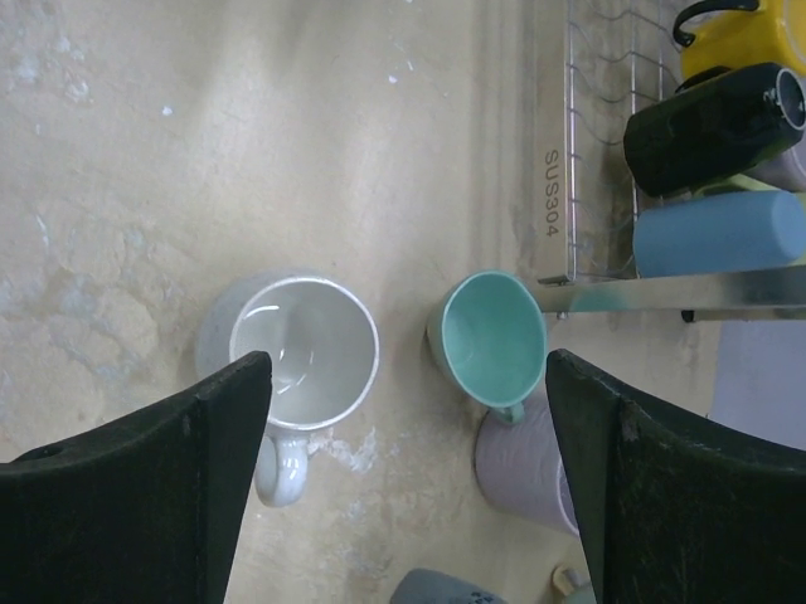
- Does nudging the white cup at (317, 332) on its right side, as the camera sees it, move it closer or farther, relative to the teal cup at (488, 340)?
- Farther
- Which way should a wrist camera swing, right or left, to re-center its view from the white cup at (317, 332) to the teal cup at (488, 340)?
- Right
